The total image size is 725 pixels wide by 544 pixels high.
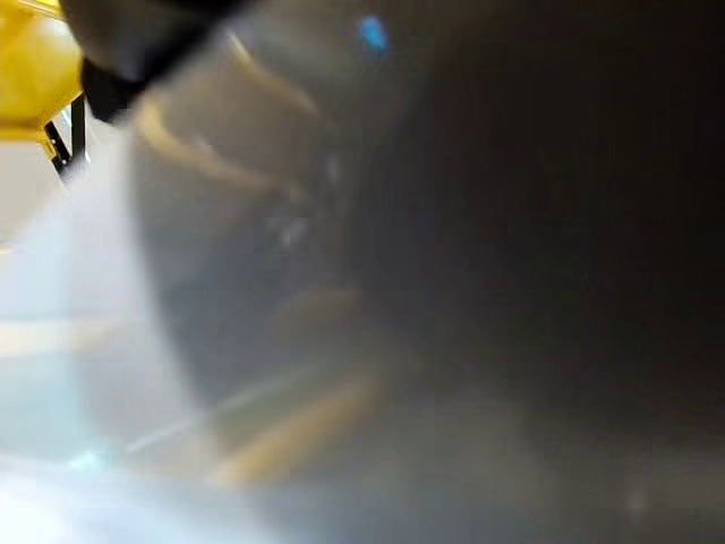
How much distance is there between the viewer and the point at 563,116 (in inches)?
5.73

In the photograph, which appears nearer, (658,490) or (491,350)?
(658,490)

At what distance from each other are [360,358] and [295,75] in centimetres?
14.4

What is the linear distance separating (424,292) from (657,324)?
82 mm

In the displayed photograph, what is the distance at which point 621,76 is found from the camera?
130mm

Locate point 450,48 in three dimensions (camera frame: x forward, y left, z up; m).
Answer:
(0.143, -0.037, 0.097)

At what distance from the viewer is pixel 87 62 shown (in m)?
0.165

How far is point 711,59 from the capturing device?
142 mm

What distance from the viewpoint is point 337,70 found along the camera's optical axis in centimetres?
16.2

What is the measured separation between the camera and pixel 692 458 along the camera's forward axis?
0.110m

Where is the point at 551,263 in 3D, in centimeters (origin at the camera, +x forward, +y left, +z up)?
(13.8, -7.6, 0.8)

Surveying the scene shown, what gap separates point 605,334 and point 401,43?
0.148 metres

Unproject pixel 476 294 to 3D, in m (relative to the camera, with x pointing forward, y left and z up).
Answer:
(0.144, -0.048, -0.005)

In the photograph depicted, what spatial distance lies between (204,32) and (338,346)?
0.478 ft

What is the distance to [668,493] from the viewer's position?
10.9cm

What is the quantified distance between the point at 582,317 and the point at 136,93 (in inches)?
6.87

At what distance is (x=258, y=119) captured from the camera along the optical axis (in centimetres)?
18.7

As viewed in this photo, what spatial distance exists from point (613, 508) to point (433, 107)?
0.165m

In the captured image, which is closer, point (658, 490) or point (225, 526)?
point (658, 490)

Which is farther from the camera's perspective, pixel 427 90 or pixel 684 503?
pixel 427 90

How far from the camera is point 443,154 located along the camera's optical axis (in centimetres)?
15.6
